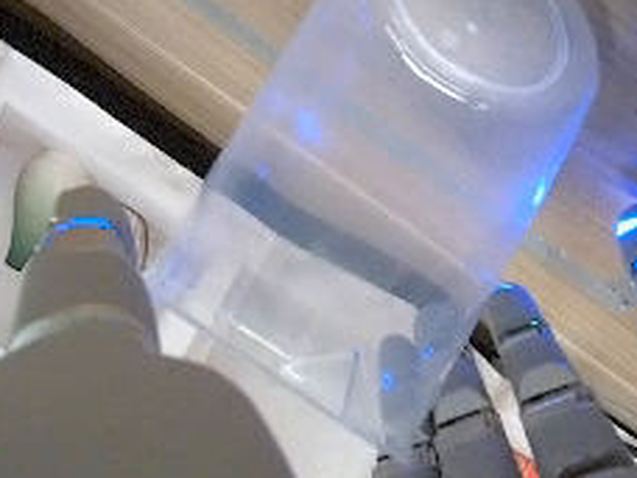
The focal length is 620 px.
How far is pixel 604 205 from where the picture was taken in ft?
0.663

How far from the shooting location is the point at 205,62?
1.098 feet

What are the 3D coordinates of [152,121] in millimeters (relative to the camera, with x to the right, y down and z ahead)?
(-138, -86, 539)

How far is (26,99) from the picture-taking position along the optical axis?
17.93 inches

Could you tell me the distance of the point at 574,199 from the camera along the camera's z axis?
0.696 ft

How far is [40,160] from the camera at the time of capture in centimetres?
46.2

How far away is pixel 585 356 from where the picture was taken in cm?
36.4

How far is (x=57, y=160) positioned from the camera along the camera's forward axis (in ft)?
1.522

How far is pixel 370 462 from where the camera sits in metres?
0.421

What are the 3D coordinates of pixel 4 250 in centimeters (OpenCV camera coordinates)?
(-22.9, 1.0, 45.9)

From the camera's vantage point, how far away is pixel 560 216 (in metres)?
0.229

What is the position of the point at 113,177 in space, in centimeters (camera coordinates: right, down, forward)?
(-15.0, -3.8, 46.9)
